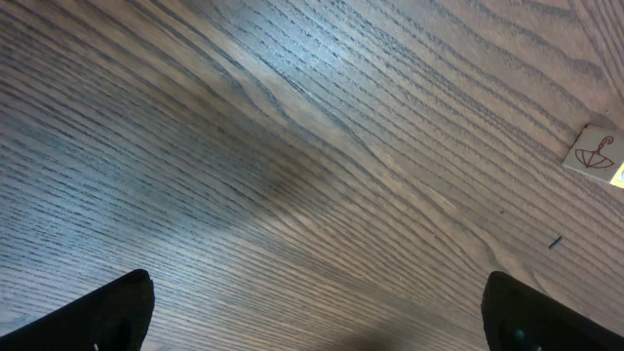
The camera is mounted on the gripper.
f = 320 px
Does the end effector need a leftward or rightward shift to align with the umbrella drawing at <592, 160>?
right
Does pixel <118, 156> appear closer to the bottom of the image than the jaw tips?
no
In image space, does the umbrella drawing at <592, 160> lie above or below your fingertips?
above
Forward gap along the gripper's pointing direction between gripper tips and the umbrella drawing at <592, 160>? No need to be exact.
approximately 0.12 m
